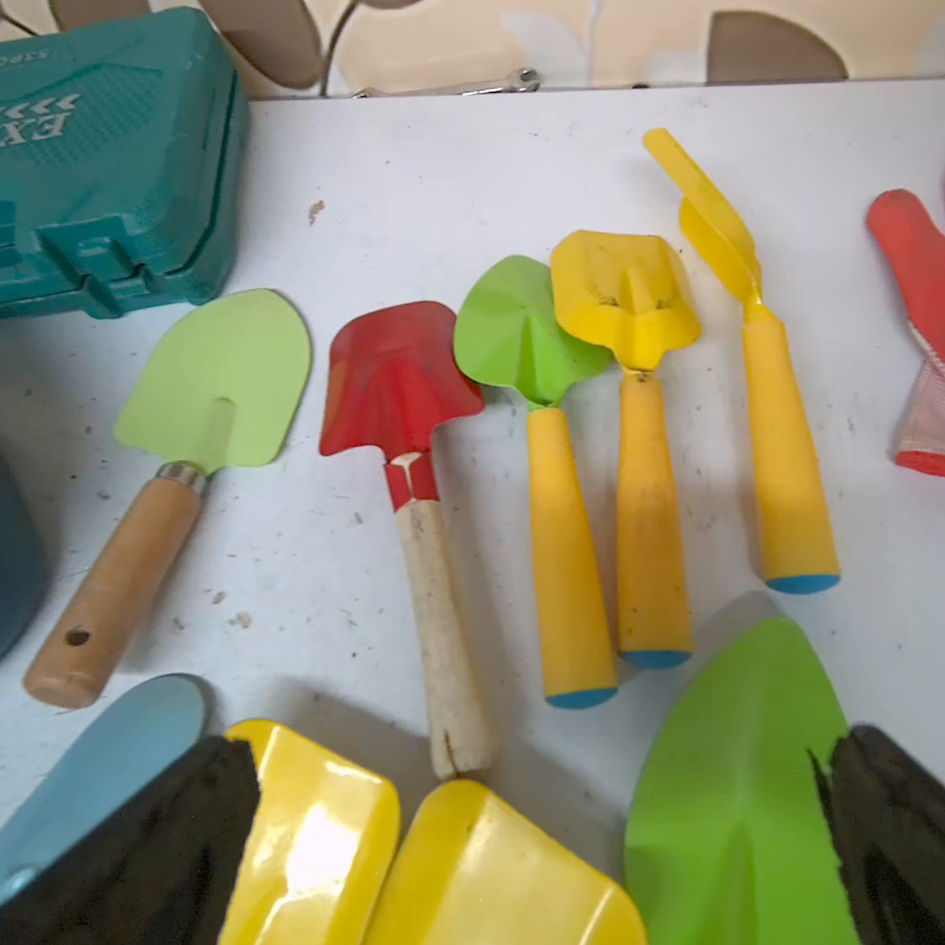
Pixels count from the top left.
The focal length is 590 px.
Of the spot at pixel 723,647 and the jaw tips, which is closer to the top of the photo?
the spot at pixel 723,647
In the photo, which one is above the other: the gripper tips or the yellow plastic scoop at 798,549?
the yellow plastic scoop at 798,549
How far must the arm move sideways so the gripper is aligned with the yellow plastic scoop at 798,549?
right 9.5 cm
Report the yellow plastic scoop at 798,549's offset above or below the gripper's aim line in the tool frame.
down 4.0 cm
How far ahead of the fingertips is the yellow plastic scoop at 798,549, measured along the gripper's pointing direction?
approximately 10.9 cm
